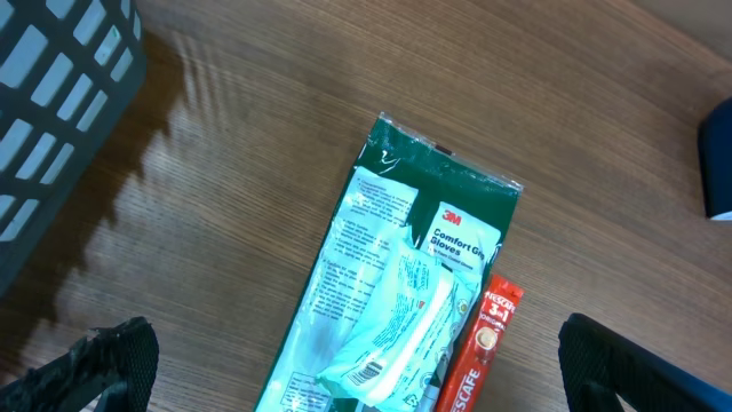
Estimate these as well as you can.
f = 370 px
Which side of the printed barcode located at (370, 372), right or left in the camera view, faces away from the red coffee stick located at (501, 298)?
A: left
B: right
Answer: A
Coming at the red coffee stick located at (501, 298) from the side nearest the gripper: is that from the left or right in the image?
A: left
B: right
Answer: A
